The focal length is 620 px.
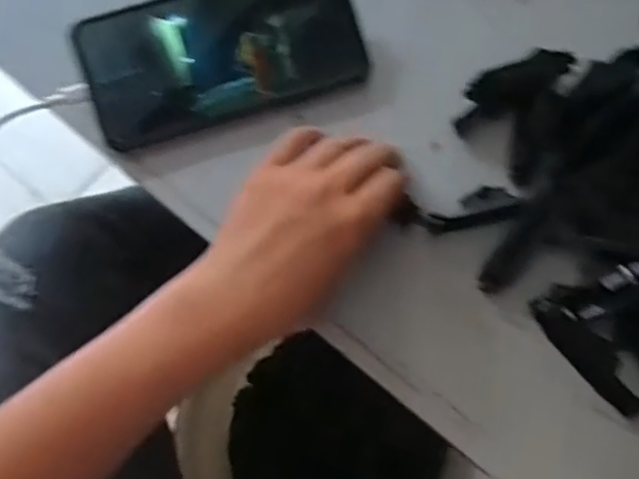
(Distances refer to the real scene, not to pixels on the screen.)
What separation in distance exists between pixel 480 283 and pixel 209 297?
15.9 centimetres

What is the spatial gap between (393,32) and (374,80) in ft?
0.116

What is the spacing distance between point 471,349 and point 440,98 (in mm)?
160

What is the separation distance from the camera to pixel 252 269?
30.3 cm

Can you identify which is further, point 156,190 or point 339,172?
point 156,190

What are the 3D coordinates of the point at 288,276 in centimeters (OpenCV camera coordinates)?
(-1.5, 1.8, 30.7)

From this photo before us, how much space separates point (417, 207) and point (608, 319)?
12.7cm

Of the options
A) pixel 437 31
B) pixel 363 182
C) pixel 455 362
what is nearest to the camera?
pixel 363 182

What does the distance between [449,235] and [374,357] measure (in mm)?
85

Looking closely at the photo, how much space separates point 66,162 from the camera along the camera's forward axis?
1049 mm

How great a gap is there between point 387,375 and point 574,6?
0.919 feet

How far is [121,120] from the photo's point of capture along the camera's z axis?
14.73 inches

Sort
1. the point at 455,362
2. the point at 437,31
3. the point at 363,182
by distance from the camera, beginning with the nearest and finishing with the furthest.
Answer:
the point at 363,182, the point at 455,362, the point at 437,31

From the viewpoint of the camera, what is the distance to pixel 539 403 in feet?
1.138

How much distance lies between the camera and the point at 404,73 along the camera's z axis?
39.3 cm

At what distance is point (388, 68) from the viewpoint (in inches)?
15.38

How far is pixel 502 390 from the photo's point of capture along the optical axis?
13.84 inches

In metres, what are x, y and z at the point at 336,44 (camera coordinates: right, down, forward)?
(0.011, -0.123, 0.385)

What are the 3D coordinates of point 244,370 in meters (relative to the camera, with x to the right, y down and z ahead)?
(-0.098, 0.172, 0.821)

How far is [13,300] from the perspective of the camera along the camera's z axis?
1.487 ft

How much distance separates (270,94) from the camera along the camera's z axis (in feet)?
1.271

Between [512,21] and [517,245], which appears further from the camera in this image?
[512,21]

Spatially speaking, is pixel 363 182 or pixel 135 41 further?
pixel 135 41
